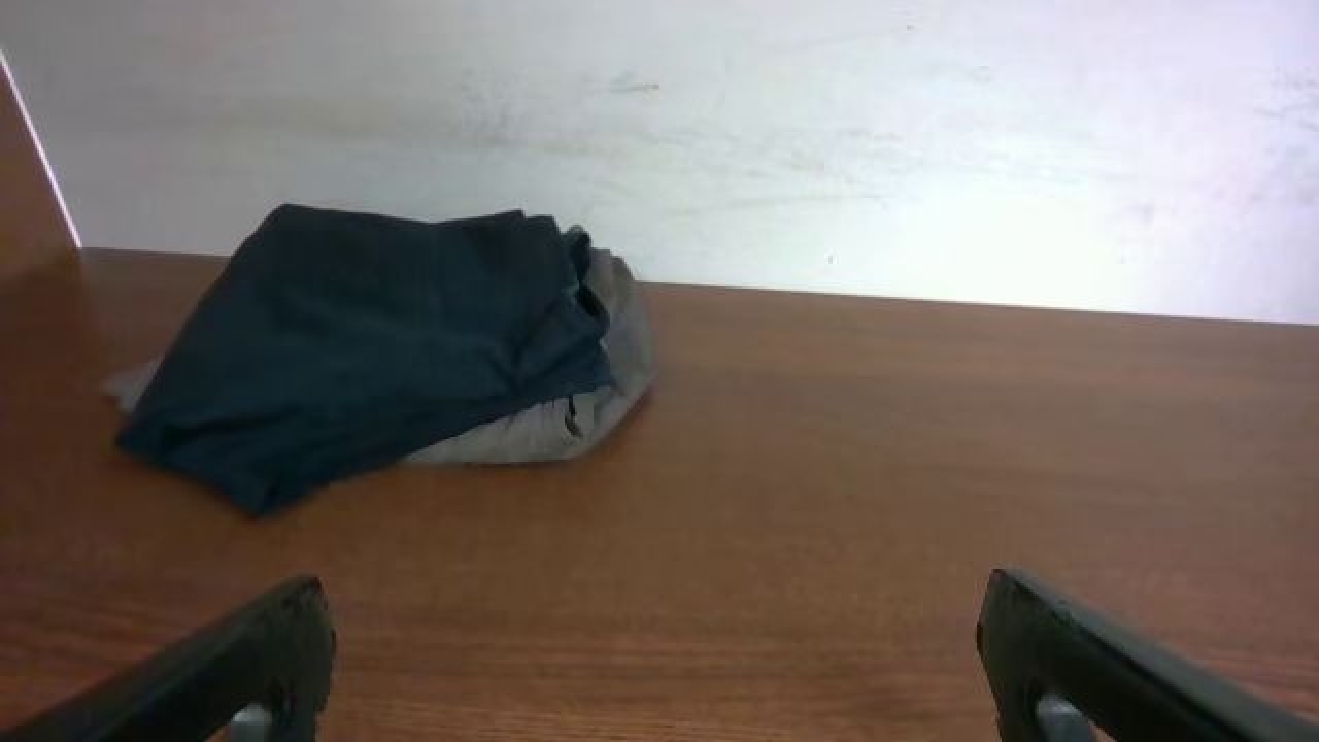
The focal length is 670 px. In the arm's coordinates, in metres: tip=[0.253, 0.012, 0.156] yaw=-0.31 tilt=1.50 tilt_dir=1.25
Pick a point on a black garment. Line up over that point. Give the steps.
Black garment: pixel (382, 330)
Going straight down, the gripper lands: below the picture
Gap right in the picture ≈ -0.157 m
Gap up in the picture ≈ 0.287 m
Picture right, in the arm's axes = (cos(yaw), sin(yaw)) = (cos(-0.31), sin(-0.31)) = (0.952, -0.305)
Picture up, in the arm's axes = (-sin(yaw), cos(yaw)) = (0.305, 0.952)
Move = gap right × picture right + gap up × picture up = -0.157 × (0.952, -0.305) + 0.287 × (0.305, 0.952) = (-0.062, 0.321) m
New position = tip + move = (0.253, 0.012) + (-0.062, 0.321) = (0.191, 0.333) m
Length of the move = √((-0.062)² + 0.321²) = 0.327 m
Lined up already (within 0.02 m)? 0.327 ≥ 0.02, so no
